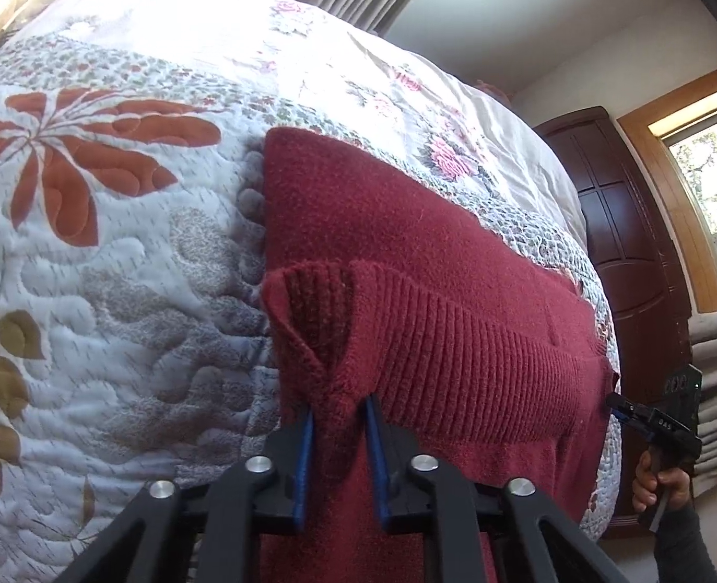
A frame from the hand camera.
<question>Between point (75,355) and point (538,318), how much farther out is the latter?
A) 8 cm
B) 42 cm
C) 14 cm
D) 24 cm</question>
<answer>C</answer>
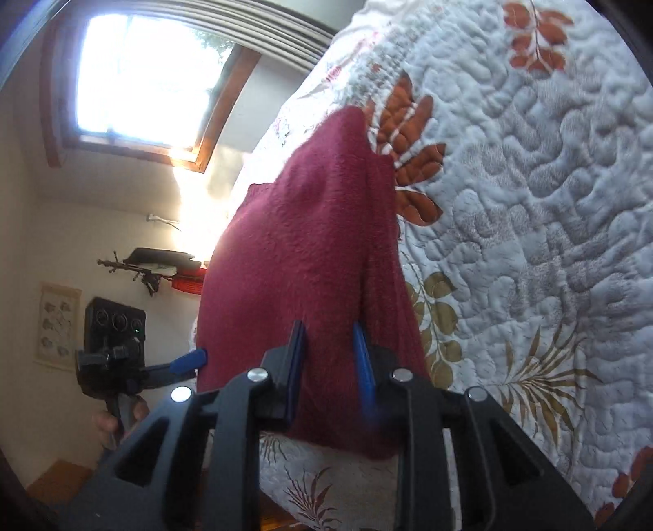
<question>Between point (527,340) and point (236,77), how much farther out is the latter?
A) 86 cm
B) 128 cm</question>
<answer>B</answer>
